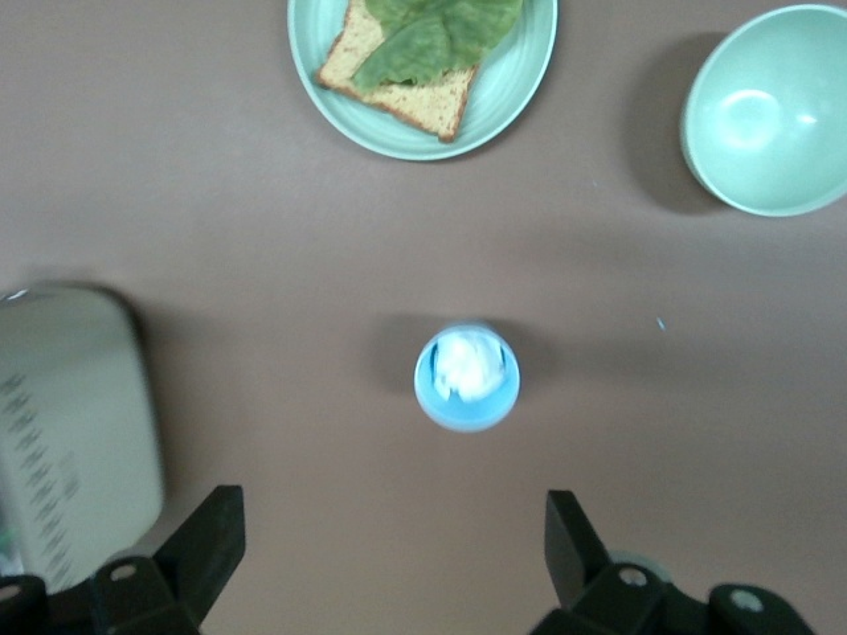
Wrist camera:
Would you need to subtract from the white appliance at pixel (66, 437)'s x-coordinate to reach the centre's x?
no
Which direction, left or right, do you sweep the white appliance at pixel (66, 437) to get it closer to the gripper, as the camera sees it?
right
Would cropping away the right half of this picture keep the part of the pale-green bowl at pixel (774, 114) in view?
no
